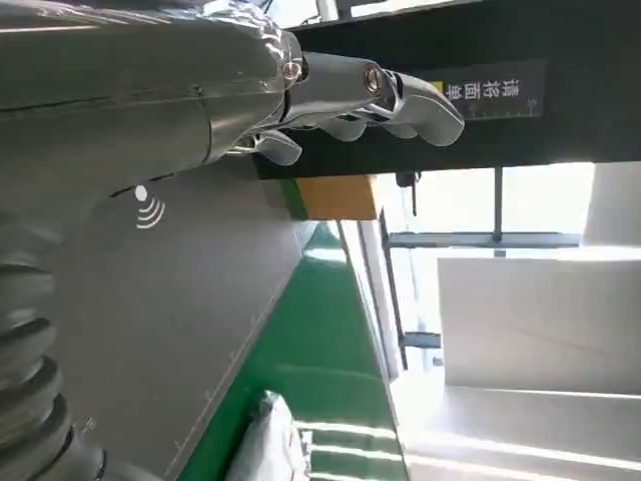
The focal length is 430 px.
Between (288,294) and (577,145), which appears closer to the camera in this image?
(577,145)

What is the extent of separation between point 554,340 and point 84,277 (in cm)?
389.6

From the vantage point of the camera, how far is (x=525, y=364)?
366.7cm

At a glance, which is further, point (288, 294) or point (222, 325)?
point (288, 294)

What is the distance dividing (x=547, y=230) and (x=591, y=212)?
335mm

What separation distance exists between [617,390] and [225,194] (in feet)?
14.032

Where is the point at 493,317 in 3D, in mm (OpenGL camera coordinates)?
(1474, -653, -3536)

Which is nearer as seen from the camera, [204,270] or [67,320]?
[67,320]

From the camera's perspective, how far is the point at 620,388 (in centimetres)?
348.5

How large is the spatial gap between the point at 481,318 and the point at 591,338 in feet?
2.933

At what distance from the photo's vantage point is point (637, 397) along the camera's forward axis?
11.491 ft

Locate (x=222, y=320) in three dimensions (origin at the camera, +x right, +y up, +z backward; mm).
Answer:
(-100, -82, -453)

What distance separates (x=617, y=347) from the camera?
130.10 inches

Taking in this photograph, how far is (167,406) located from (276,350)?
22.1 centimetres

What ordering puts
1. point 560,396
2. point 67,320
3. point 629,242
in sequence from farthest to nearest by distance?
point 560,396
point 629,242
point 67,320

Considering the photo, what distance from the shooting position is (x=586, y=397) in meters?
3.633

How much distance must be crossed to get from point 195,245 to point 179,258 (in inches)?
1.11

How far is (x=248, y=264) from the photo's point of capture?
51.1 centimetres

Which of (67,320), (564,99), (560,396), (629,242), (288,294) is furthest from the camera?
(560,396)

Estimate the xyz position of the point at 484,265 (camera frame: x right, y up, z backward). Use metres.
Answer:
(1.313, -0.196, -3.335)

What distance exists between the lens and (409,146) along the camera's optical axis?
43.5 centimetres

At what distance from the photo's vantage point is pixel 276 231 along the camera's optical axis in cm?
58.8

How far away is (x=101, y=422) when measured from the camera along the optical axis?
0.301 metres
